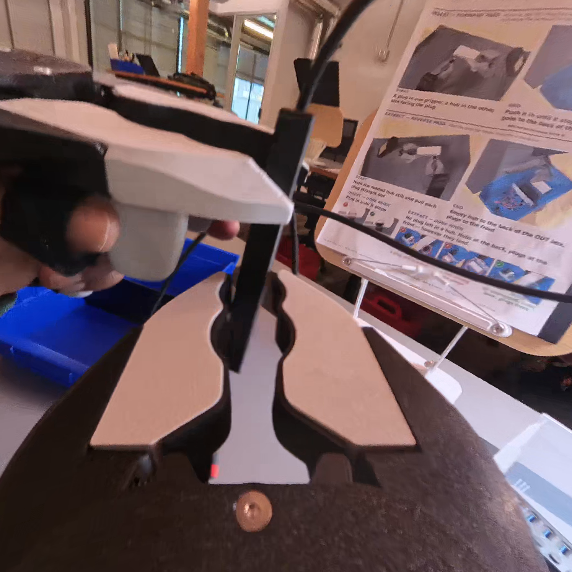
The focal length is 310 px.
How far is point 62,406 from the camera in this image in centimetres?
6.4

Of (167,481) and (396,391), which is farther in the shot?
(396,391)

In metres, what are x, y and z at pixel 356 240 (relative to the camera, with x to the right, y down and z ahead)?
(0.097, -0.064, 0.455)

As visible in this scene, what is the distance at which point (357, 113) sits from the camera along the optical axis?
478.6 centimetres

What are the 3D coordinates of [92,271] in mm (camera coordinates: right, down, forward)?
(-91, -6, 136)

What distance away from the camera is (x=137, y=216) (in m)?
0.100

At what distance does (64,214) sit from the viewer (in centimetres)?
8.9

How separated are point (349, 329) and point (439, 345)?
2302 millimetres

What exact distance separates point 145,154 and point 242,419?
0.340 m

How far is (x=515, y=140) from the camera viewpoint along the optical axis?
387 millimetres

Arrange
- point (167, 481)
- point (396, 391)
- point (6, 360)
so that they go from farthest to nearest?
point (6, 360)
point (396, 391)
point (167, 481)

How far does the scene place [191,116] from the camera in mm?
123

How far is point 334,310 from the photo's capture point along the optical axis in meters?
0.104

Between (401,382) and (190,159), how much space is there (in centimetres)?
8.3

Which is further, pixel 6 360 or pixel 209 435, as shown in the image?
pixel 6 360

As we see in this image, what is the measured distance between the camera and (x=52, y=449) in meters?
0.056

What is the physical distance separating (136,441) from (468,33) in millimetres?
547

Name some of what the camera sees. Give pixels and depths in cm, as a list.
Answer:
- instruction board (482, 165): 40.0 cm
- white tray (562, 504): 37.9 cm
- blue bin (65, 333): 39.5 cm
